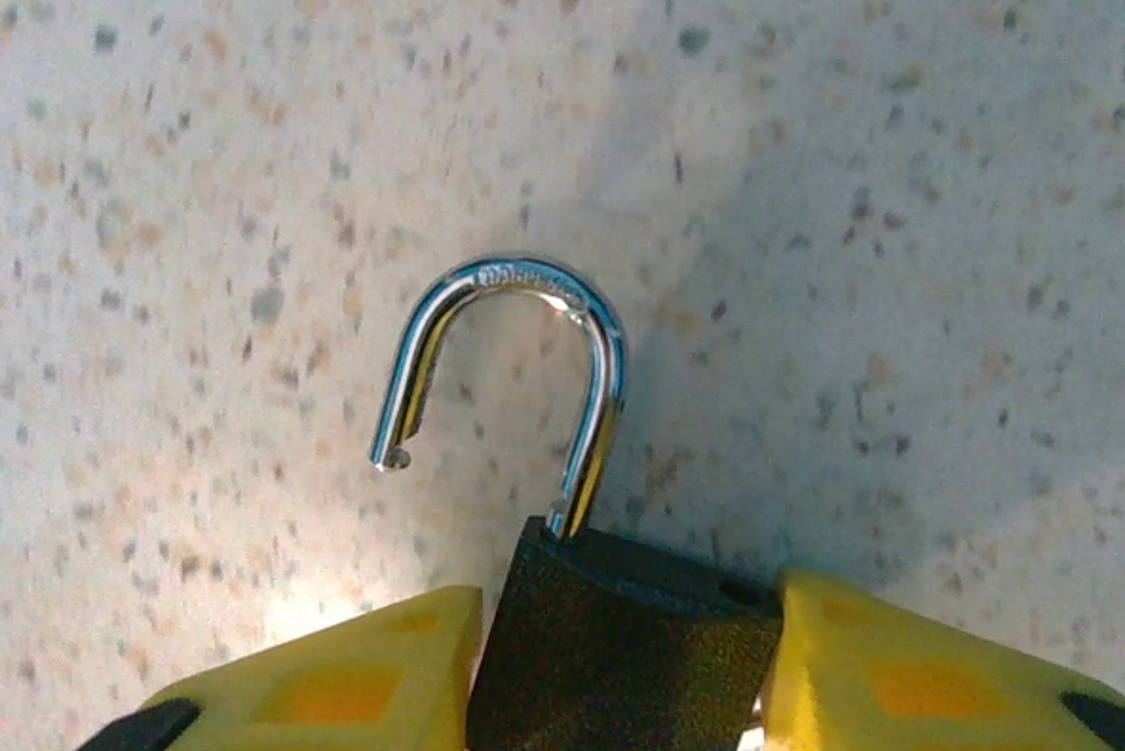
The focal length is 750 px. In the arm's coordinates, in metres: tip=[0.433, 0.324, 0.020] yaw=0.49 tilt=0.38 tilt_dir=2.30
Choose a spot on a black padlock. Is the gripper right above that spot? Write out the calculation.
Black padlock: pixel (628, 641)
Going straight down, the gripper lands at: (621, 618)
Gap right in the picture ≈ 0.002 m
Gap up in the picture ≈ 0.002 m
Picture right, in the arm's axes = (cos(yaw), sin(yaw)) = (cos(0.49), sin(0.49)) = (0.882, 0.471)
Picture up, in the arm's axes = (-sin(yaw), cos(yaw)) = (-0.471, 0.882)
Move = gap right * picture right + gap up * picture up = 0.002 * (0.882, 0.471) + 0.002 * (-0.471, 0.882) = (0.001, 0.003) m
New position = tip + move = (0.433, 0.324) + (0.001, 0.003) = (0.434, 0.327) m
Length of the move = sqrt(0.001^2 + 0.003^2) = 0.003 m
Lined up (within 0.02 m)? 0.003 < 0.02, so yes
